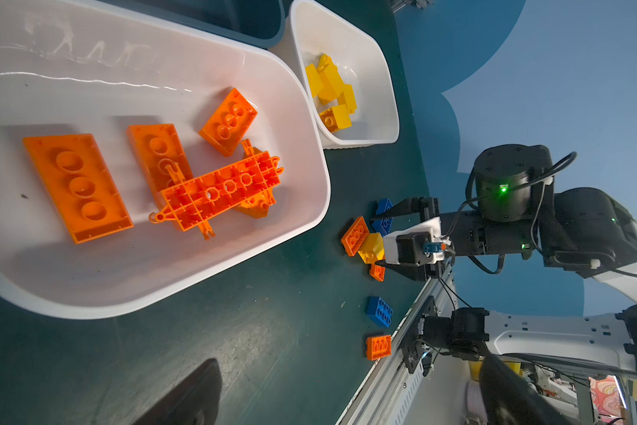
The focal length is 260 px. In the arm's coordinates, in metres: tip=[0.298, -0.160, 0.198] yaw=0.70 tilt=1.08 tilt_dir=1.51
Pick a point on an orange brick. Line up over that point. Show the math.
Orange brick: at (72, 170)
Going straight down, the gripper lands at: (161, 324)
Gap right in the image ≈ -0.067 m
Gap up in the image ≈ 0.098 m
Image right, in the arm's axes = (cos(yaw), sin(yaw)) = (cos(0.70), sin(0.70)) = (0.765, 0.644)
Image up, in the arm's axes = (-sin(yaw), cos(yaw)) = (-0.644, 0.765)
Move = gap right × image right + gap up × image up = -0.067 × (0.765, 0.644) + 0.098 × (-0.644, 0.765) = (-0.114, 0.032) m
Target = tip + move = (0.298, -0.160) + (-0.114, 0.032) = (0.184, -0.128) m
Length of the move = √((-0.114)² + 0.032²) = 0.118 m
Lined up before moving (within 0.02 m)? 0.118 ≥ 0.02, so no
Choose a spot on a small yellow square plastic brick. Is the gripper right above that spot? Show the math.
Small yellow square plastic brick: at (372, 252)
Going straight down, the gripper lands at: (161, 324)
Gap right in the image ≈ 0.285 m
Gap up in the image ≈ 0.074 m
Image right, in the arm's axes = (cos(yaw), sin(yaw)) = (cos(0.70), sin(0.70)) = (0.765, 0.644)
Image up, in the arm's axes = (-sin(yaw), cos(yaw)) = (-0.644, 0.765)
Move = gap right × image right + gap up × image up = 0.285 × (0.765, 0.644) + 0.074 × (-0.644, 0.765) = (0.170, 0.240) m
Target = tip + move = (0.298, -0.160) + (0.170, 0.240) = (0.468, 0.080) m
Length of the move = √(0.170² + 0.240²) = 0.294 m
Lined up (within 0.02 m)? 0.294 ≥ 0.02, so no
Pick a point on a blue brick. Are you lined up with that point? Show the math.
Blue brick: at (379, 311)
Going straight down, the gripper lands at: (161, 324)
Gap right in the image ≈ 0.309 m
Gap up in the image ≈ -0.015 m (as if seen from straight overhead; perspective puts the point's pixel above the landing spot)
Image right, in the arm's axes = (cos(yaw), sin(yaw)) = (cos(0.70), sin(0.70)) = (0.765, 0.644)
Image up, in the arm's axes = (-sin(yaw), cos(yaw)) = (-0.644, 0.765)
Move = gap right × image right + gap up × image up = 0.309 × (0.765, 0.644) + (-0.015) × (-0.644, 0.765) = (0.246, 0.188) m
Target = tip + move = (0.298, -0.160) + (0.246, 0.188) = (0.544, 0.028) m
Length of the move = √(0.246² + 0.188²) = 0.310 m
Lined up (within 0.02 m)? 0.310 ≥ 0.02, so no
